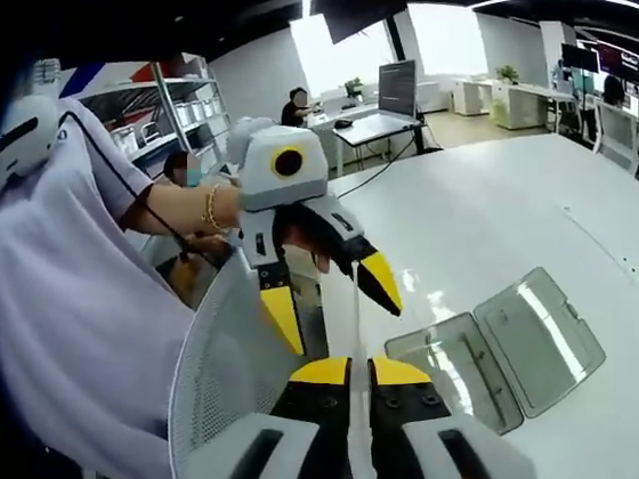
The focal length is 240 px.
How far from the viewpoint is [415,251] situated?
1.397 feet

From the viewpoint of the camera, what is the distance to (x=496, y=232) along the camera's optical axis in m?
0.384

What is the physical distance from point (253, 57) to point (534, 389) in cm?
501.0

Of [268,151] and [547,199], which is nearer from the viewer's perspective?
[268,151]

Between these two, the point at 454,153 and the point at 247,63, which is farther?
the point at 247,63

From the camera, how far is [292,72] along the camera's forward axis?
3.605m

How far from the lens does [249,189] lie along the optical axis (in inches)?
7.47

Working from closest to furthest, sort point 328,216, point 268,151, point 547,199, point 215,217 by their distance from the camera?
1. point 268,151
2. point 328,216
3. point 215,217
4. point 547,199

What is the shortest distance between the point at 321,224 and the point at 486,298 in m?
0.281

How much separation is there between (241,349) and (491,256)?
430 millimetres

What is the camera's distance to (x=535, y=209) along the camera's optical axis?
0.382 meters

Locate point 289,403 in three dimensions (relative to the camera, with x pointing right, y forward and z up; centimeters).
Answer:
(-1.2, 6.6, -5.4)

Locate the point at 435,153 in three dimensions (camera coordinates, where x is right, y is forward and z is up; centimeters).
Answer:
(40.6, 75.2, 31.7)

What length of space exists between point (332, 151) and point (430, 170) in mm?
1872

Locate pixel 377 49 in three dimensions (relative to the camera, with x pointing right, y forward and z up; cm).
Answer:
(91.3, 334.3, 356.6)

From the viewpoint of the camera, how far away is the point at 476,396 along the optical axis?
0.195 meters

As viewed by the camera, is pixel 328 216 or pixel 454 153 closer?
pixel 328 216

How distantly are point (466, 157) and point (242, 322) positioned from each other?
79.5cm

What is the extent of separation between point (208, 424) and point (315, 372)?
0.204 metres

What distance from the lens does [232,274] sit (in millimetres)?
317

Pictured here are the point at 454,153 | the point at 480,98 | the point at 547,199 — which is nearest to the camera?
the point at 547,199

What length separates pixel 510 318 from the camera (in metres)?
0.215

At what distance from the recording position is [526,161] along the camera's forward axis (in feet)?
1.789
